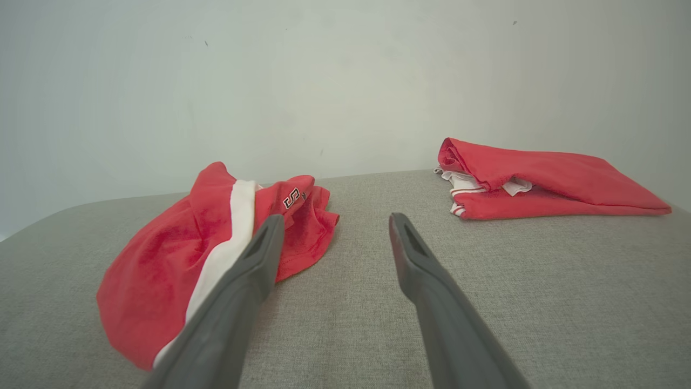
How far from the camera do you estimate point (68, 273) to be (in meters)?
0.290

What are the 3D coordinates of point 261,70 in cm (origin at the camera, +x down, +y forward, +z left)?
(-28.7, 51.9, 17.1)

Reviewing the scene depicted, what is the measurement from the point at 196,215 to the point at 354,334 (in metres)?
0.148

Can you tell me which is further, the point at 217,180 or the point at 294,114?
the point at 294,114

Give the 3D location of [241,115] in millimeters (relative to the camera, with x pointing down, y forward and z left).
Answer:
(-213, 565, 230)

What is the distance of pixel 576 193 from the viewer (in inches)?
11.02

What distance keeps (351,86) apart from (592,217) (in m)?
0.440

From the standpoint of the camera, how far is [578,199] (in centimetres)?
28.3

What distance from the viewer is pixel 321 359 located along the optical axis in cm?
17.9

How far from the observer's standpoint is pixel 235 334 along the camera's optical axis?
6.5cm

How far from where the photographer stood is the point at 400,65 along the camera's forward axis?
19.58 inches

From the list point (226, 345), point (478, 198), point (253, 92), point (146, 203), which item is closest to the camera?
point (226, 345)

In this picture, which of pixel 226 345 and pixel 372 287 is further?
pixel 372 287

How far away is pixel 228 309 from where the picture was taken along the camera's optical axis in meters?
0.067

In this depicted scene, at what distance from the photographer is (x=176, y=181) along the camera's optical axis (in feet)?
2.135

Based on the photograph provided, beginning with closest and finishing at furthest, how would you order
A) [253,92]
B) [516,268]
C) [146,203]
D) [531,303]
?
1. [531,303]
2. [516,268]
3. [146,203]
4. [253,92]

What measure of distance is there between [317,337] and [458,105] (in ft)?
1.691

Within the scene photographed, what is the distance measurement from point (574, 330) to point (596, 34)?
0.567 meters

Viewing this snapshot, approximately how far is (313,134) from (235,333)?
550 millimetres

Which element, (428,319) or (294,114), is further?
(294,114)

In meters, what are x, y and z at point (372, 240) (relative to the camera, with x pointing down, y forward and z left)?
(0.027, 0.272, -0.026)

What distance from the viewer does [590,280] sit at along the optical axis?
0.203 meters

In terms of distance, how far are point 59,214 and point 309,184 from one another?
0.559 metres
